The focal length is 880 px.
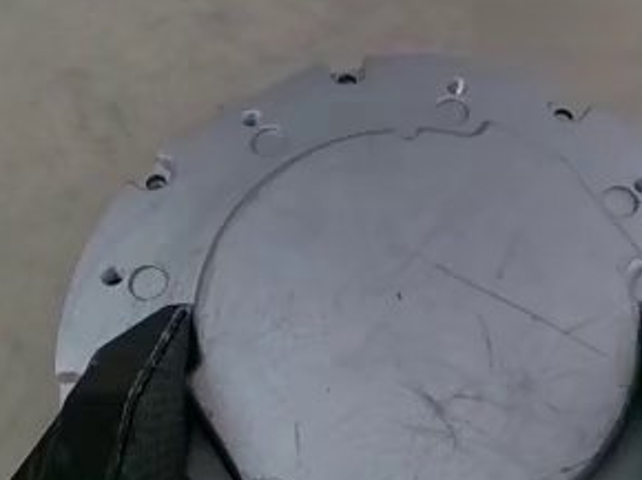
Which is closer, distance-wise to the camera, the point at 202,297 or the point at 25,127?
the point at 202,297

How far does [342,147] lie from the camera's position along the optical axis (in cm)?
11.4

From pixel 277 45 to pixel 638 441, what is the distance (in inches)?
4.27

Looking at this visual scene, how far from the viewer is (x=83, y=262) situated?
0.366ft

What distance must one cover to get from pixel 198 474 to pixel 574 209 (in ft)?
0.181

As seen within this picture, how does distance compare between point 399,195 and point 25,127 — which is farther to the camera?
point 25,127

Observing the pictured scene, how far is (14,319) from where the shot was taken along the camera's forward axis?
0.482 feet

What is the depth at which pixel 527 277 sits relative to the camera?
10.4cm

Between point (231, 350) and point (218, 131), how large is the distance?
0.034 meters

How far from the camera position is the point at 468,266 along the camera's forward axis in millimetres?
104

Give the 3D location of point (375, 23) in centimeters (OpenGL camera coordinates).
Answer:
(1.1, 4.5, -17.9)

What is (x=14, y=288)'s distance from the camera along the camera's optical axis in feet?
0.491

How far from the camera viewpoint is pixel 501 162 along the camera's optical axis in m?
0.112

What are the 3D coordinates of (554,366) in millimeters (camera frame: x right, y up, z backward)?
(26, -14, -99)

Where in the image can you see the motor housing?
(147, 257)

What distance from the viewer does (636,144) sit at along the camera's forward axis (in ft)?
0.386

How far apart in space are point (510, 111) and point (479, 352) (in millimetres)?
37

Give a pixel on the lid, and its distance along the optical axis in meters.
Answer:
(421, 339), 0.100 meters
